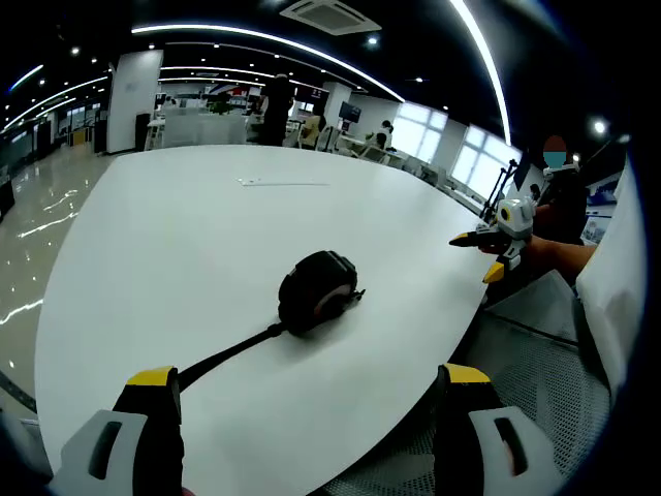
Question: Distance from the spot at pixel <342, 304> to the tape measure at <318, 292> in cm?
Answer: 5.1

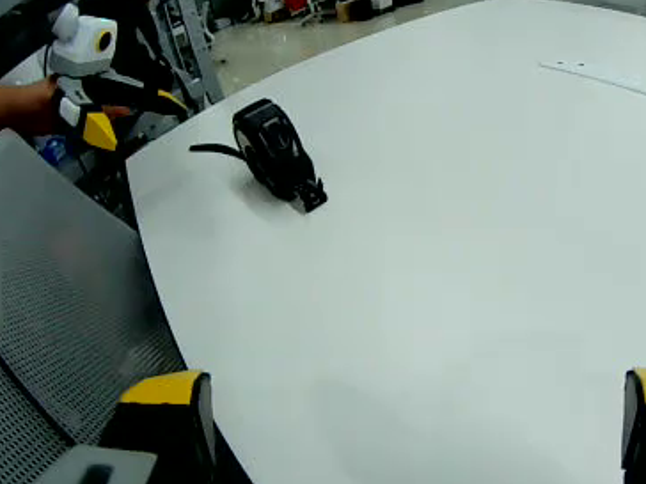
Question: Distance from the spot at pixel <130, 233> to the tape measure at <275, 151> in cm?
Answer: 21.8

